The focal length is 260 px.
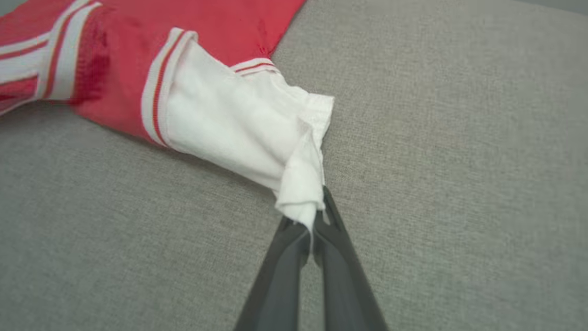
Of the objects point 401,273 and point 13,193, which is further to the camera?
point 13,193

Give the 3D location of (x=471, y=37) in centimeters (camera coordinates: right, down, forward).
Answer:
(15.4, -11.2, 21.4)

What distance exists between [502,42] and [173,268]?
303 mm

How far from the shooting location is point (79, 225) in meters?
0.15

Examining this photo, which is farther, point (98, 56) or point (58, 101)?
point (58, 101)

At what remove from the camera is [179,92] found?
0.433ft

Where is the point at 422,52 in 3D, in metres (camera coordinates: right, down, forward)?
(0.105, -0.092, 0.203)

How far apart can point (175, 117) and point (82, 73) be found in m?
0.08

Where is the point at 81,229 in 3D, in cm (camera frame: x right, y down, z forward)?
(-12.3, 3.7, 14.7)

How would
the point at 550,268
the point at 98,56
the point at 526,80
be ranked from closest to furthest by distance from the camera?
the point at 550,268
the point at 98,56
the point at 526,80

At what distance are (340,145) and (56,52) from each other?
0.18m

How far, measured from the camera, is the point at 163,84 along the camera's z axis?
0.13 m

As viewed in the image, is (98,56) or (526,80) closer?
(98,56)

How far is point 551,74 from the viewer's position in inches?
7.44

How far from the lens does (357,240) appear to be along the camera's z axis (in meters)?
0.13

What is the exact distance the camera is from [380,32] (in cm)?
21.9

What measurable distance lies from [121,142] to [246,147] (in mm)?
101

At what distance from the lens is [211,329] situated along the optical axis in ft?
0.40

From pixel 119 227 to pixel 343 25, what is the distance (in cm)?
22.9

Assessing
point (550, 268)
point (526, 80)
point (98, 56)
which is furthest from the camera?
point (526, 80)

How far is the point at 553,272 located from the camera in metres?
0.12

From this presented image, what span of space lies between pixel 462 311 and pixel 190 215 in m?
0.15

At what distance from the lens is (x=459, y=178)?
147 mm
